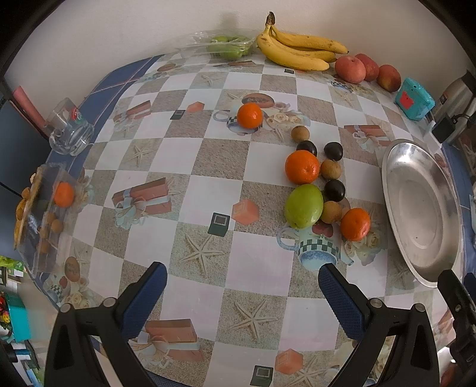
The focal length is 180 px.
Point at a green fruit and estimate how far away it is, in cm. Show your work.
Position in the image: (303, 207)
Edge pixels: (304, 184), (304, 228)
Size in pixels = 228 − 184 = 44 px
Real size ≈ 4.4 cm
Depth = focal length × real size ÷ size in pixels = 180 × 4.4 ÷ 44 = 18.0 cm
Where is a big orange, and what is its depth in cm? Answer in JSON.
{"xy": [250, 114], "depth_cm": 21.6}
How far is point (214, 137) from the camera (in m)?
0.24
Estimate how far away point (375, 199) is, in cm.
19.9
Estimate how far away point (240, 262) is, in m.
0.18
